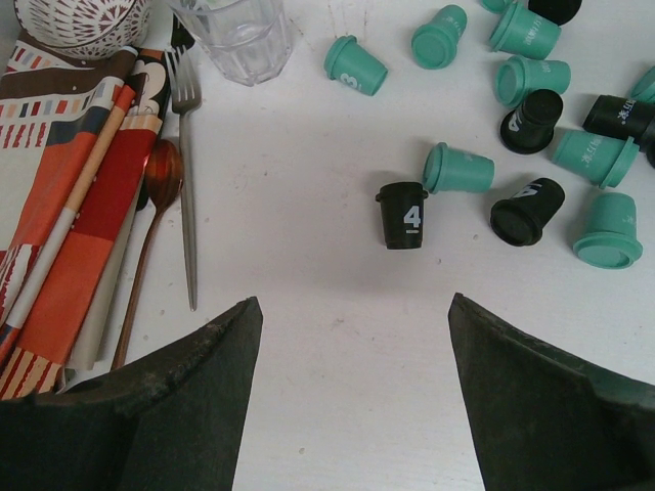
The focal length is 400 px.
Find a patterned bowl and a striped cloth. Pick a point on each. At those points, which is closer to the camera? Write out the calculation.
Patterned bowl: at (81, 20), depth ≈ 36.0 cm
Striped cloth: at (62, 153), depth ≈ 32.0 cm
Depths: 32.0 < 36.0
Closer to the camera: striped cloth
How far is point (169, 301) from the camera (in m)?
0.307
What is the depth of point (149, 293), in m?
0.311
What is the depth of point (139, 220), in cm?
32.5
